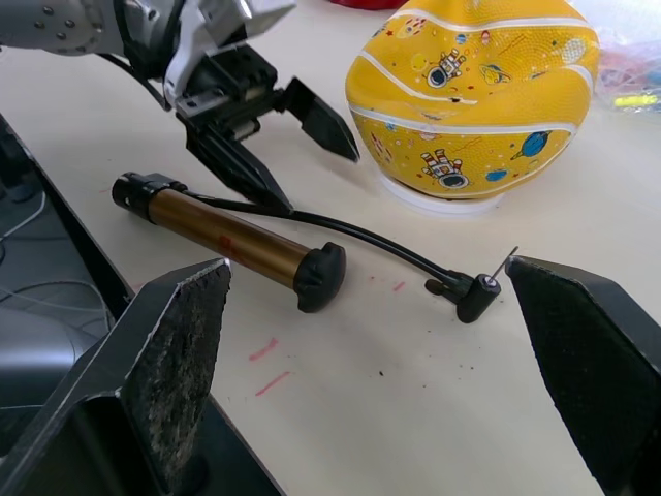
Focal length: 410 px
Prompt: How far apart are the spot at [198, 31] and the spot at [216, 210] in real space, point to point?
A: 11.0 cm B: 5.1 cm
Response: A

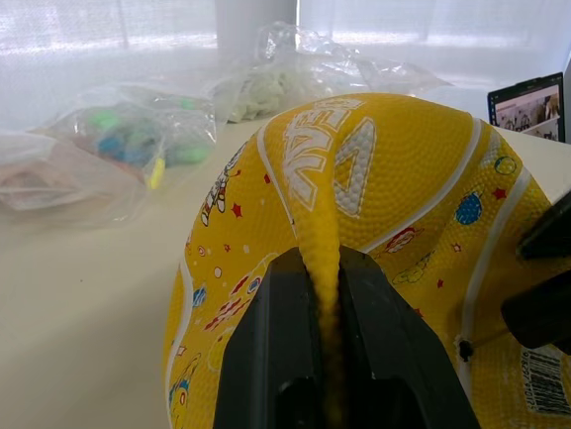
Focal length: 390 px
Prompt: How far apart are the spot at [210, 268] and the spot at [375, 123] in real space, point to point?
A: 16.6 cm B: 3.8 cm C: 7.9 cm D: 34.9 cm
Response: C

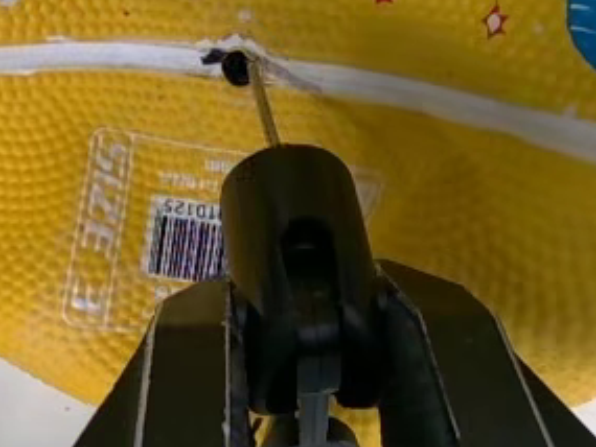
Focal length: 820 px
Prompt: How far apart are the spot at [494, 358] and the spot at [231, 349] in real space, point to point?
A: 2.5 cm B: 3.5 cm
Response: A

